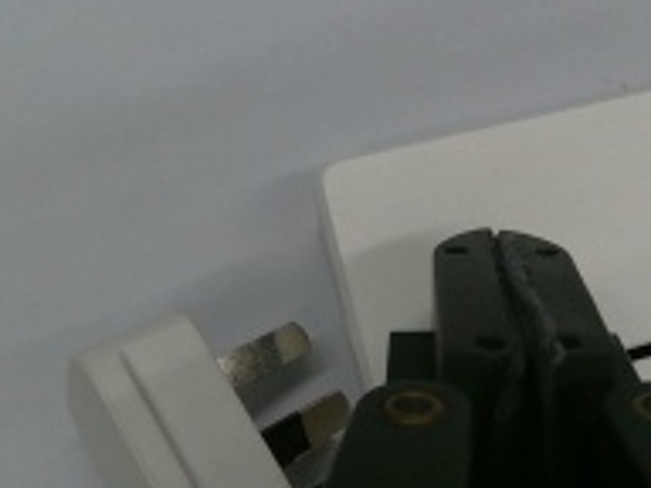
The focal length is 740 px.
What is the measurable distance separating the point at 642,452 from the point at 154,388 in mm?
63

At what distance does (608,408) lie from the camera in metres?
0.068

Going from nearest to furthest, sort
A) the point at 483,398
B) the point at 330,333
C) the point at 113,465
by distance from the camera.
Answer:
the point at 483,398
the point at 113,465
the point at 330,333

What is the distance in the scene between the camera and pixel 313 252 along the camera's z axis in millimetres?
139

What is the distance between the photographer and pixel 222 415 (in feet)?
0.331

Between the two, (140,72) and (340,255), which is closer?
(340,255)

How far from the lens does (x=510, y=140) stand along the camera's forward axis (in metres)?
0.117

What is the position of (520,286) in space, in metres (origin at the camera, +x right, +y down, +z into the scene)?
(0.023, 0.005, 0.085)

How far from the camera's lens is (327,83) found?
5.89 inches

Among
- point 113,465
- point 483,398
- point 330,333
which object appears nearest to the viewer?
point 483,398

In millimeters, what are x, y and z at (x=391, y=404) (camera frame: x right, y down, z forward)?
(7, 16, 70)

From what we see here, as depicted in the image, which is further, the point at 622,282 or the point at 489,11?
the point at 489,11

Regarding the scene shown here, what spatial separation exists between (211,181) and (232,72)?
2.3 centimetres

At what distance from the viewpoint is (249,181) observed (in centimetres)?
14.4

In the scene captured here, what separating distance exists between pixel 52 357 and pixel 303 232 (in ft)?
0.162

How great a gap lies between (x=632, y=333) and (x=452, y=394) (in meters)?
0.050

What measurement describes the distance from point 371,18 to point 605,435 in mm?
109

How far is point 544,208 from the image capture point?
113 mm

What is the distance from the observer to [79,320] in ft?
0.456

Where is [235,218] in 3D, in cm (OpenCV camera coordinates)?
(-1.6, -0.5, 14.2)

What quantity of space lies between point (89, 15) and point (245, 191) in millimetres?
49

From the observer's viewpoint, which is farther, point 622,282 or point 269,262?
point 269,262

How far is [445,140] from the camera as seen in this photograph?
0.118 meters
